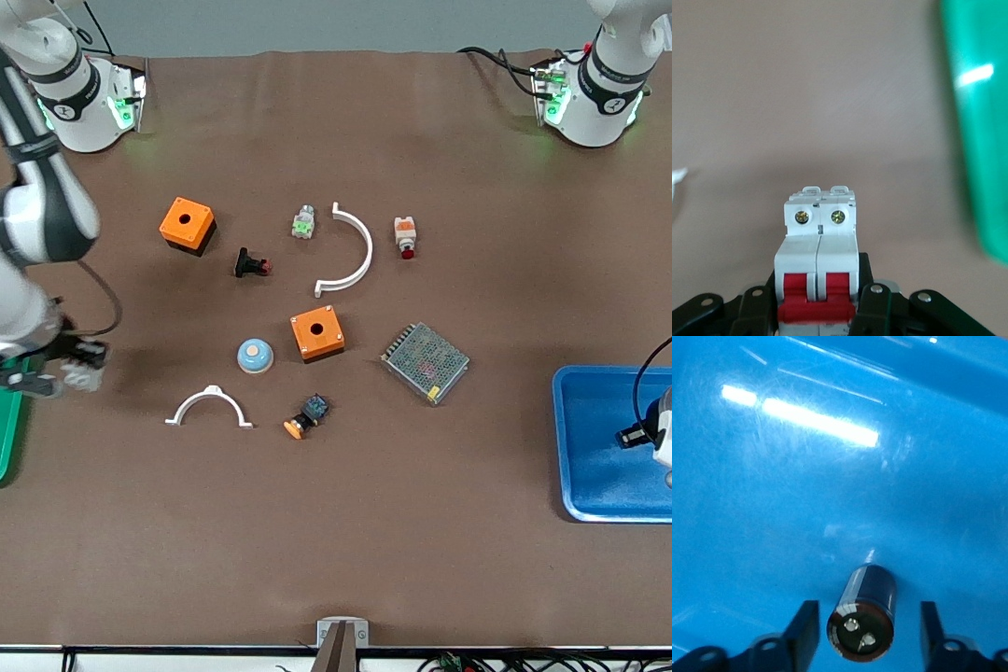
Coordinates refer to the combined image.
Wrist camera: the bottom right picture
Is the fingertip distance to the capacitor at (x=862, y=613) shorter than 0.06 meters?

yes

